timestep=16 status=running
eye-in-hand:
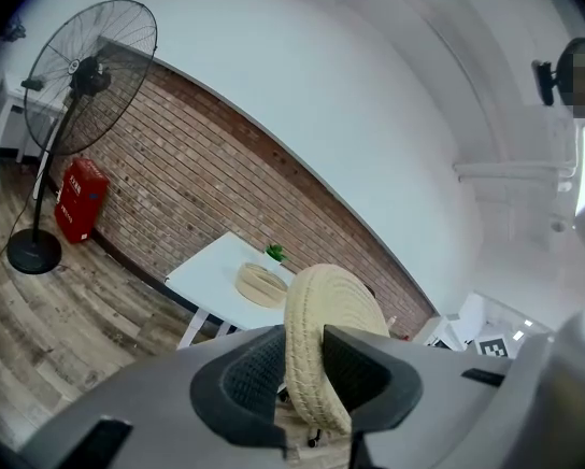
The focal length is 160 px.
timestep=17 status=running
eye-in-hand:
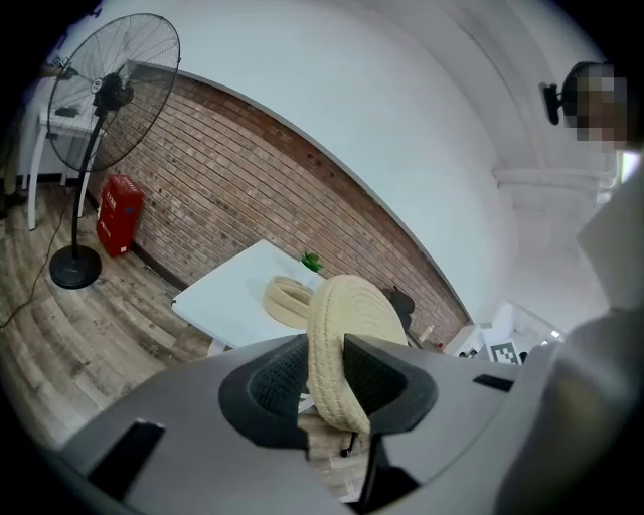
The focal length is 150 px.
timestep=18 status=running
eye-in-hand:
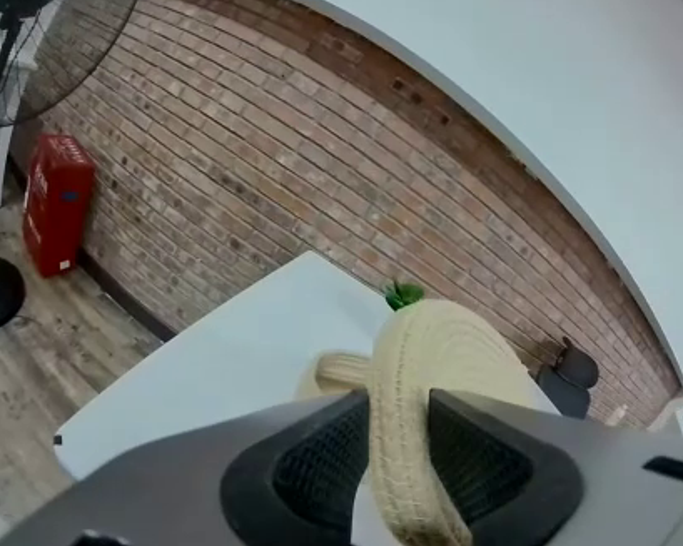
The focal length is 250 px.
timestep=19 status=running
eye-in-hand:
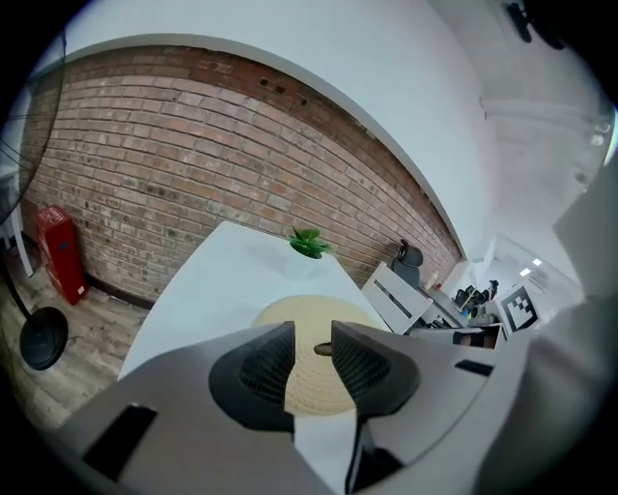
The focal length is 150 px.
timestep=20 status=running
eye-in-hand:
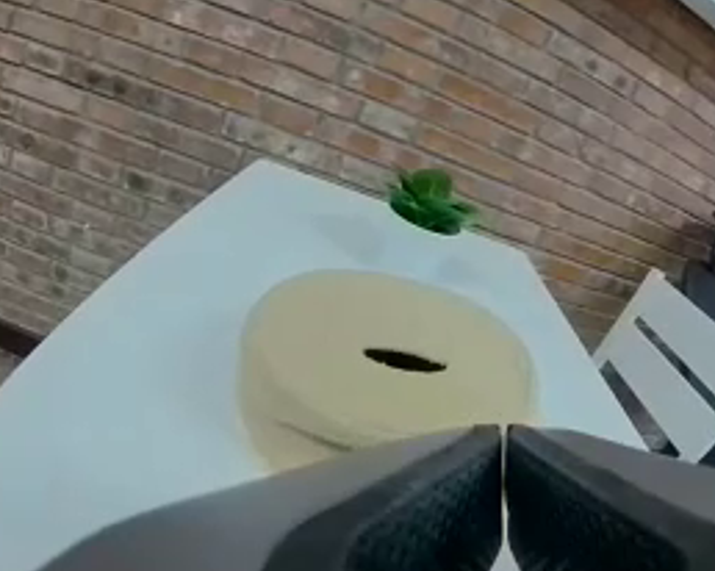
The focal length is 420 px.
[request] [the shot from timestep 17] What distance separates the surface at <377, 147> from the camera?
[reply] Seen from the camera, the surface at <377, 147> lies at a depth of 814 millimetres.
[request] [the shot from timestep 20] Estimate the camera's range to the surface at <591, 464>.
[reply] The distance between the lens and the surface at <591, 464> is 81 millimetres.
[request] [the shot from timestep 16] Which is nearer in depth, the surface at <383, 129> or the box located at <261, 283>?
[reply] For the surface at <383, 129> versus the box located at <261, 283>, closer to the camera is the box located at <261, 283>.
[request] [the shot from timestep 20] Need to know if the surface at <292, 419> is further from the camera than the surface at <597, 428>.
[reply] No.
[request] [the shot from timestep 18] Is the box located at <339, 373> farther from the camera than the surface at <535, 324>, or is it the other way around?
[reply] Measured from the camera, the farther of the box located at <339, 373> and the surface at <535, 324> is the surface at <535, 324>.
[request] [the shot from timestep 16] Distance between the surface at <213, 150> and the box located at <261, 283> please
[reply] The direct distance between the surface at <213, 150> and the box located at <261, 283> works out to 997 millimetres.
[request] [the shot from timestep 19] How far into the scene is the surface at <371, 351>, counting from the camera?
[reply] The surface at <371, 351> has a depth from the camera of 66 millimetres.
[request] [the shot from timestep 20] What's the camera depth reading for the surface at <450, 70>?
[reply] The camera depth at the surface at <450, 70> is 750 millimetres.
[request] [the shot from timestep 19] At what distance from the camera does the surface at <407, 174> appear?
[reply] From the lens, the surface at <407, 174> is about 801 millimetres away.
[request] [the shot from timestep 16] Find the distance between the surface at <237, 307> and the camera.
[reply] The surface at <237, 307> has a depth from the camera of 456 millimetres.
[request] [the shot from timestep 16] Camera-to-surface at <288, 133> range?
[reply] In camera coordinates, the surface at <288, 133> has a depth of 974 millimetres.
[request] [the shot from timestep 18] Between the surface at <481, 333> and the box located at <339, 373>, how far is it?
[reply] Going straight from the box located at <339, 373> to the surface at <481, 333> covers 254 millimetres.
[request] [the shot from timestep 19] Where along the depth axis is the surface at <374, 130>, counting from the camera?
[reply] Along the camera's viewing axis, the surface at <374, 130> is 548 millimetres out.
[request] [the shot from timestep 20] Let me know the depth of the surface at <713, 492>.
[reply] In camera coordinates, the surface at <713, 492> has a depth of 58 millimetres.
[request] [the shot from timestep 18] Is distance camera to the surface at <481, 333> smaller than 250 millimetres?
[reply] Yes.
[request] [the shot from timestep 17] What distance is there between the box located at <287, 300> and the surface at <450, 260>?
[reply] The distance separating the box located at <287, 300> and the surface at <450, 260> is roughly 1515 millimetres.
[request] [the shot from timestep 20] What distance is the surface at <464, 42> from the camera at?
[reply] In camera coordinates, the surface at <464, 42> has a depth of 721 millimetres.
